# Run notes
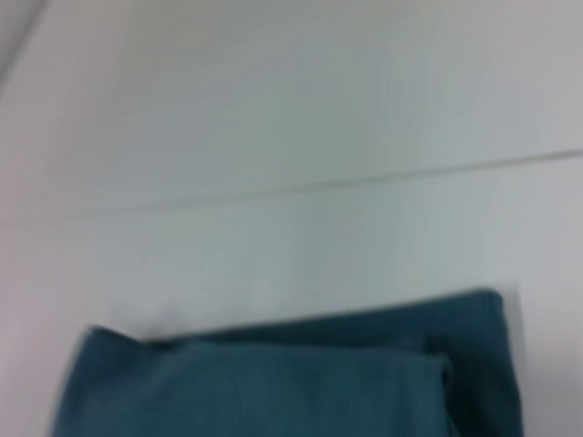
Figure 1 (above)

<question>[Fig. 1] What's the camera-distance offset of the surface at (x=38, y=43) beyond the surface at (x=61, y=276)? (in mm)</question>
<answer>312 millimeters</answer>
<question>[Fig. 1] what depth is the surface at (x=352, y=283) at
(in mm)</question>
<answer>327 millimeters</answer>
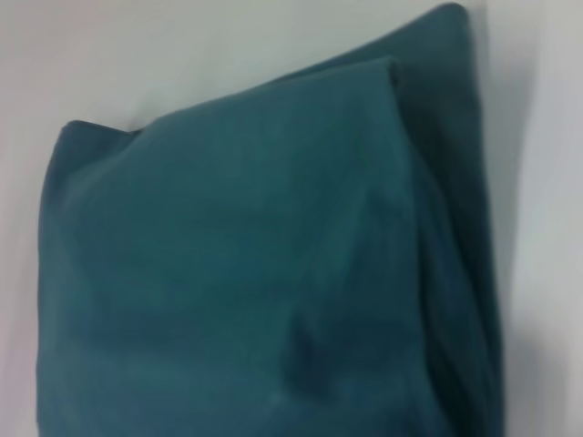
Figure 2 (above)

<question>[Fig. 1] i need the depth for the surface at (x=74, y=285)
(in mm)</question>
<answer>462 millimeters</answer>
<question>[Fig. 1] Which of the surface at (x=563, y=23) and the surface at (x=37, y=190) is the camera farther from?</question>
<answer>the surface at (x=37, y=190)</answer>
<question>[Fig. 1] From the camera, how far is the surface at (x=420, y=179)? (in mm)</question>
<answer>341 millimeters</answer>
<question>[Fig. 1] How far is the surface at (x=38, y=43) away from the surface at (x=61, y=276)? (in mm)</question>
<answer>462 millimeters</answer>
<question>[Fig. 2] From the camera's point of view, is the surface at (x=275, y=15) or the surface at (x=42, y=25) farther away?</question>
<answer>the surface at (x=42, y=25)</answer>
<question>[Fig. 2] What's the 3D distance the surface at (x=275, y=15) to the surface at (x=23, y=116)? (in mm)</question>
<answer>283 millimeters</answer>
